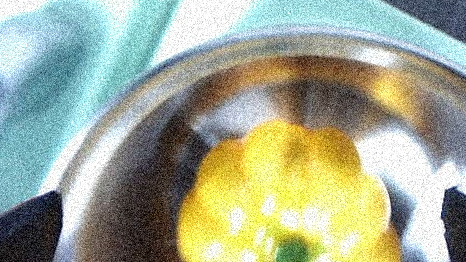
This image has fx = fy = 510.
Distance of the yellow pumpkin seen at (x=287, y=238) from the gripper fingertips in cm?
4.9 centimeters

